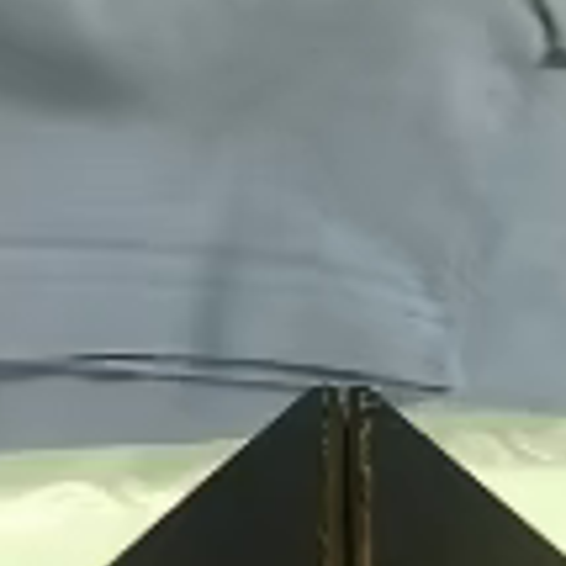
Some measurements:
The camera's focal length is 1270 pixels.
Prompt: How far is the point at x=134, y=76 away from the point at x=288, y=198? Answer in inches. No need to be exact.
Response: about 2 in

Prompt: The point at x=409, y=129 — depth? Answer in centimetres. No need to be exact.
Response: about 31 cm

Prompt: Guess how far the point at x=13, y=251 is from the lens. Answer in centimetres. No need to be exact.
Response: about 26 cm

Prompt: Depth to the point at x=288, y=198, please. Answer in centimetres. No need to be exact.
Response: about 29 cm

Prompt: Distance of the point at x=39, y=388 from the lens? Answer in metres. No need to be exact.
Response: about 0.26 m

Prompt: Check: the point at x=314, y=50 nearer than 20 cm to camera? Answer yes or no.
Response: no

